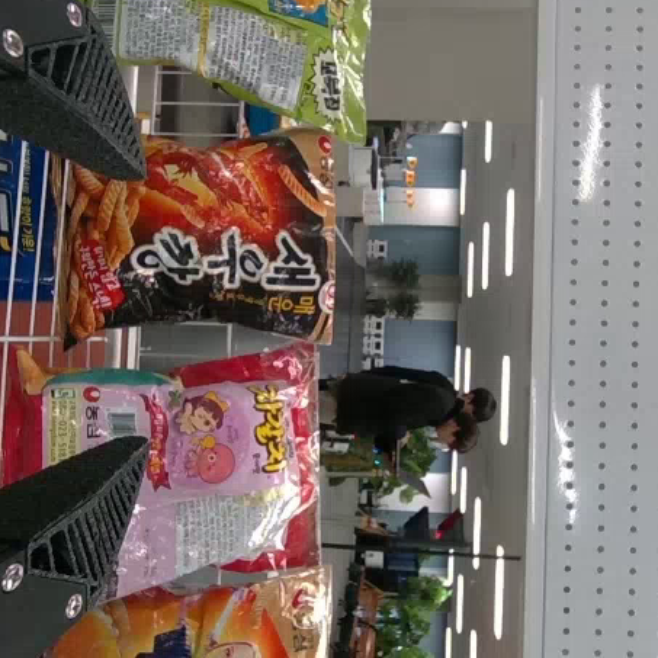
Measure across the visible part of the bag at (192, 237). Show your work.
Real span ≈ 18.8 cm
Edges: (65, 240), (333, 235)
Span in pixels = sqrt((333 - 65)^2 + (240 - 235)^2) = 268 px
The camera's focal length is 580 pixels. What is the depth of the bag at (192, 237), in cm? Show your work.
Depth = focal length * real span / span in pixels = 580 * 18.8 / 268 = 40.7 cm
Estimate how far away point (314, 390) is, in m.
0.474
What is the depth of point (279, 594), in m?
0.421
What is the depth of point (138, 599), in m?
0.398
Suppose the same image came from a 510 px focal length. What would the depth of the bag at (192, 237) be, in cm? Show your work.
Depth = focal length * real span / span in pixels = 510 * 18.8 / 268 = 35.8 cm
